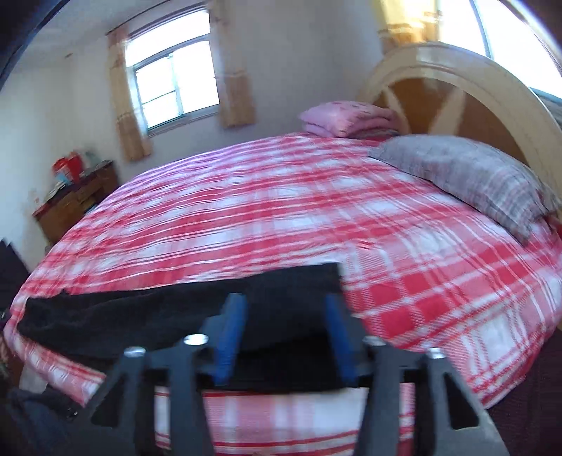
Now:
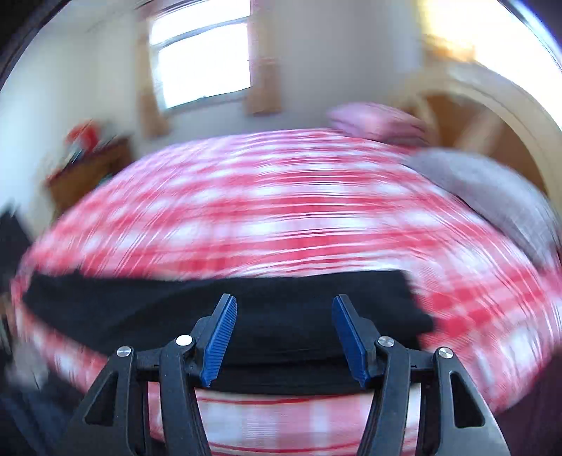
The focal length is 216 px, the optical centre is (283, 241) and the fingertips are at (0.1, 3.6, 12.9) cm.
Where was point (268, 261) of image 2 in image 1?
[219, 267]
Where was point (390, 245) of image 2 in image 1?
[337, 239]
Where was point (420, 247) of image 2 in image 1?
[371, 237]
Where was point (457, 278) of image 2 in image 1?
[409, 265]
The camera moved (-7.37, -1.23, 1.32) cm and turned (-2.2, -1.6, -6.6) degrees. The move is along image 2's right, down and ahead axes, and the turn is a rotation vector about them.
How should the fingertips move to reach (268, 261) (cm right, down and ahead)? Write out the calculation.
Match in image 1: (219, 267)
Lens distortion: too large to triangulate
Depth by eye ≈ 30.8 cm
Right of the camera ≈ -2.1 cm
Down from the camera ≈ 3.0 cm
Offset = (right, down, depth) − fingertips = (-2.1, 3.0, 30.8) − (0.1, 3.6, 12.9) = (-2.2, -0.6, 17.9) cm
Would the fingertips close on that exact spot? no
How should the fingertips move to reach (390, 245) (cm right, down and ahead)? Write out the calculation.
Match in image 1: (337, 239)
Lens distortion: too large to triangulate
Depth by eye ≈ 30.3 cm
Right of the camera ≈ 16.4 cm
Down from the camera ≈ 0.6 cm
Offset = (right, down, depth) − fingertips = (16.4, 0.6, 30.3) − (0.1, 3.6, 12.9) = (16.3, -3.0, 17.4) cm
Would the fingertips close on that exact spot? no
